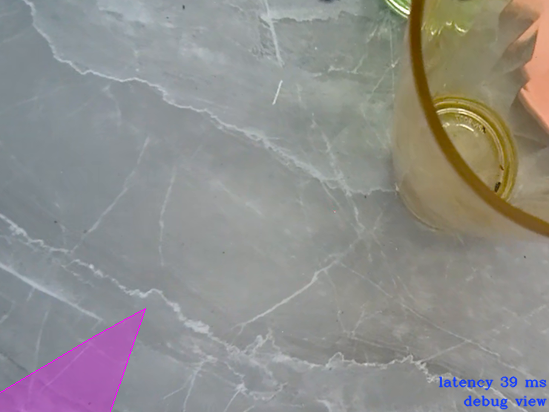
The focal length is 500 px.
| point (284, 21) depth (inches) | 10.0 |
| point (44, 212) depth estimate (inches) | 10.2 |
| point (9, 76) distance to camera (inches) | 10.6 |
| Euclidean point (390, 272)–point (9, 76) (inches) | 7.7 |
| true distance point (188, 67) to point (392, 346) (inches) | 6.2 |
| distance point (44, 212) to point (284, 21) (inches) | 5.5 |
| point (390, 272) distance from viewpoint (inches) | 9.3 |
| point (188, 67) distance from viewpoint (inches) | 10.2 |
